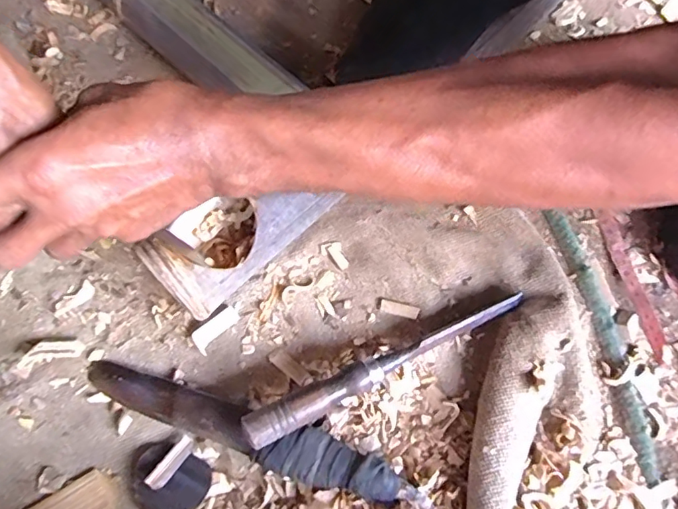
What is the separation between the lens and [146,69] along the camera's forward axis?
1.755ft

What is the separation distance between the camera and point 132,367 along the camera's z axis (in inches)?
16.44

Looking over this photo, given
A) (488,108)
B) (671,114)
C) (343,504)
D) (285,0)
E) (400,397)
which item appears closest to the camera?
(671,114)

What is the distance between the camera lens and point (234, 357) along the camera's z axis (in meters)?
0.423

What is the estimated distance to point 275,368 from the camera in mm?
419

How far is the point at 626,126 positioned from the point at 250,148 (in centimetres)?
16.9

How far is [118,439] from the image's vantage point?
39.3 cm

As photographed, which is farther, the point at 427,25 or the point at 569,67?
the point at 427,25

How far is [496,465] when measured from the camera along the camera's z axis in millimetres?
360

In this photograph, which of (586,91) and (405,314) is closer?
(586,91)

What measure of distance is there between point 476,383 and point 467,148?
0.229 metres

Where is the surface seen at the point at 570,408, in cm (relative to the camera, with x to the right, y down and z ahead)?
(17.6, 11.7, 40.0)

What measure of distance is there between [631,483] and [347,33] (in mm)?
470

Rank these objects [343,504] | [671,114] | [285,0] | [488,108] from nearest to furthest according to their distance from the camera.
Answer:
1. [671,114]
2. [488,108]
3. [343,504]
4. [285,0]

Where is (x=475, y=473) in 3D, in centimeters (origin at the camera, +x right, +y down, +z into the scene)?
(9.6, 15.4, 36.4)

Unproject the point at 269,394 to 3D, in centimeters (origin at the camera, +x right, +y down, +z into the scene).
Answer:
(-5.6, 11.2, 41.0)

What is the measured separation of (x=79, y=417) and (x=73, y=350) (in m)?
0.053

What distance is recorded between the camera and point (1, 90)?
24.7 cm

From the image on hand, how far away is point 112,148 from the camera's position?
0.259m

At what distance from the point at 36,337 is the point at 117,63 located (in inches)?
11.39

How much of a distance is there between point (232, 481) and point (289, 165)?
24.9 cm

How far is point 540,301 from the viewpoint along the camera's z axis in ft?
1.401
